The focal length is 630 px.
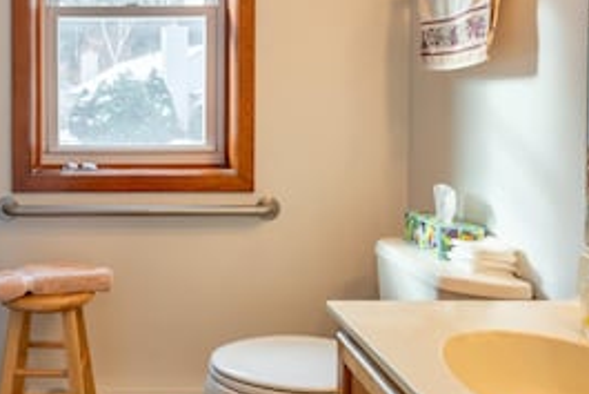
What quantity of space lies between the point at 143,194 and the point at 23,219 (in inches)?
16.5

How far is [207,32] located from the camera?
220 cm

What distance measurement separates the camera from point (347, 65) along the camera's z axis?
2.22m

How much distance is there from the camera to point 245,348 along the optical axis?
1.87m

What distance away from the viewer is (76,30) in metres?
2.07

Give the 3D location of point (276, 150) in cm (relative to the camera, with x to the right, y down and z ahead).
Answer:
(-7, -16, 220)

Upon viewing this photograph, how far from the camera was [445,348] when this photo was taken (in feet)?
3.94

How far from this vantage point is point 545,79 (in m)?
1.60

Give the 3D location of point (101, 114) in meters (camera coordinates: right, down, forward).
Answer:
(-0.69, -0.29, 2.14)

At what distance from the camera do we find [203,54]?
2209mm

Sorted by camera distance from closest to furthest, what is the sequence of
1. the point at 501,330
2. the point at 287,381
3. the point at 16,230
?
1. the point at 501,330
2. the point at 287,381
3. the point at 16,230

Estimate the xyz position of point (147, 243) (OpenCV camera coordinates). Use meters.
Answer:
(-0.51, 0.16, 2.13)

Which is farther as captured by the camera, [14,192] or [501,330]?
[14,192]

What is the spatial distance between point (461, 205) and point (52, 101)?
1354mm

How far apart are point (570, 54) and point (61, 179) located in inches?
57.5

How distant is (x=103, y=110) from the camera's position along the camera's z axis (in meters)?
2.14

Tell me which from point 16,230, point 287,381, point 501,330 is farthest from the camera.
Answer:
point 16,230

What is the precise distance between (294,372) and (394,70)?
108cm

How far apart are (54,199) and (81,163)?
17 cm

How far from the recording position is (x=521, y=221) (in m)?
1.75

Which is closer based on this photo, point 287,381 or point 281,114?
point 287,381

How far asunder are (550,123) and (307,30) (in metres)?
0.86

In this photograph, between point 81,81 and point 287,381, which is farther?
point 81,81
